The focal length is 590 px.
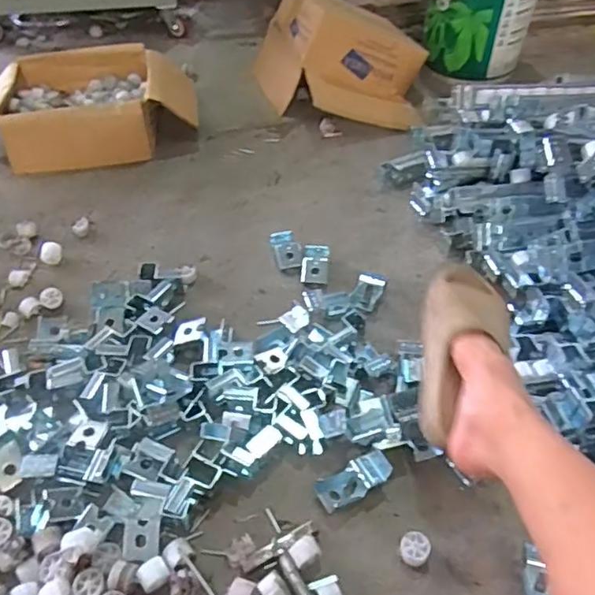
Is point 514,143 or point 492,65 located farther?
point 492,65

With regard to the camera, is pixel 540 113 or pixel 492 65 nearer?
pixel 540 113

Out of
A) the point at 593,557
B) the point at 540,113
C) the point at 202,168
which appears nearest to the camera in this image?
the point at 593,557

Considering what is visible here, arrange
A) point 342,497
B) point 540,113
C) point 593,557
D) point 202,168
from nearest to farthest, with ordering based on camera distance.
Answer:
point 593,557 → point 342,497 → point 540,113 → point 202,168

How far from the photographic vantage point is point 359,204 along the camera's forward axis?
125.2cm

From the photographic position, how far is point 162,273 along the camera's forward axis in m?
1.04

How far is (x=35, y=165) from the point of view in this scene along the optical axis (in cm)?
130.4

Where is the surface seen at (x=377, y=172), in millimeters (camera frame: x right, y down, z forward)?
(174, -274, 1285)

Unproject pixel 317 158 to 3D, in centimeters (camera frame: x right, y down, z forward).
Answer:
(4.8, -32.3, 136.9)

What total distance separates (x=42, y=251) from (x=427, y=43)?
1157 mm

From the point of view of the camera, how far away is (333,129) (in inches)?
56.52

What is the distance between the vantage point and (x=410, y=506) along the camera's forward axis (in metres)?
0.78

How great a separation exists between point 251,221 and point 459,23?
31.79 inches

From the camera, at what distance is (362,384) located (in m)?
0.91

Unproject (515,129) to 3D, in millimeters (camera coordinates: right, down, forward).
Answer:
(397, -305, 1070)

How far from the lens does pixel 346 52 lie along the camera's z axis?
142.3cm

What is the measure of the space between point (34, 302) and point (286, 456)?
526 mm

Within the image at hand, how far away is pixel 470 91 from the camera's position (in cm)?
111.6

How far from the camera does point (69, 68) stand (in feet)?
4.80

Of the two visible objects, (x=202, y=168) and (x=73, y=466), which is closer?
(x=73, y=466)

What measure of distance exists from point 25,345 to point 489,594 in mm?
758

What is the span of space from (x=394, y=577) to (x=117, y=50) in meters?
1.34
